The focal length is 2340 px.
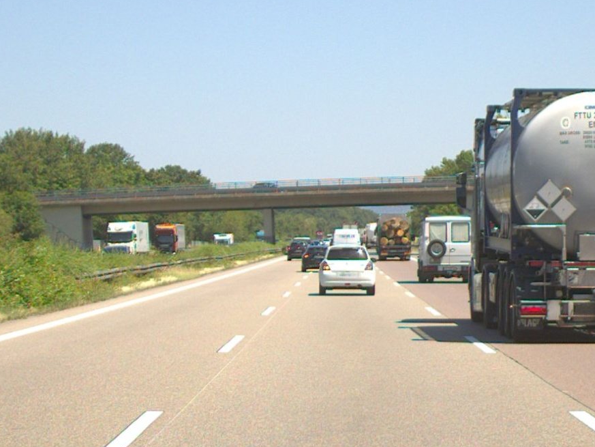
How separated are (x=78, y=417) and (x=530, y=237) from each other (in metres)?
18.2

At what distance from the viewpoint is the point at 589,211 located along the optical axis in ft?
113

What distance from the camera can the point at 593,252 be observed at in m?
34.6

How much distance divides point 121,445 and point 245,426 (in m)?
2.23

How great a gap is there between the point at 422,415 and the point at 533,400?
237cm

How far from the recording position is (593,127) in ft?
113

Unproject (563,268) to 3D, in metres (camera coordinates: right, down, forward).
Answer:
(3.98, 0.67, 34.90)

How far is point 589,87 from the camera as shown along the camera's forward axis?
3543 cm

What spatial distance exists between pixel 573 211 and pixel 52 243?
2702 centimetres

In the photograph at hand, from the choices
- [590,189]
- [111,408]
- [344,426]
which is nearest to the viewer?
[344,426]

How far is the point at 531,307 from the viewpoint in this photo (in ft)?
122

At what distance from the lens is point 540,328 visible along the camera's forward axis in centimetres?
3493

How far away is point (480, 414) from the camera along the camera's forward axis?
67.3 feet

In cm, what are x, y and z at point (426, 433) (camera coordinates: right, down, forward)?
(102, 165, 1844)

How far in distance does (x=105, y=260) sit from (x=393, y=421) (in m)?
50.9

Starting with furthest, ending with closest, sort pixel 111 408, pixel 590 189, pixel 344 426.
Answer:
1. pixel 590 189
2. pixel 111 408
3. pixel 344 426

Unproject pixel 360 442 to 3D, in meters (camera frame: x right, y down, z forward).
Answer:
(0.48, 1.65, 17.71)

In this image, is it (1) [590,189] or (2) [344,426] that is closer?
(2) [344,426]

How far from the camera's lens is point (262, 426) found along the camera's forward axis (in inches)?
757

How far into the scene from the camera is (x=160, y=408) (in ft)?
68.6

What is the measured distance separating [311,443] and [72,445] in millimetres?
1819

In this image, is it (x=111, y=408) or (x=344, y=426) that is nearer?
(x=344, y=426)
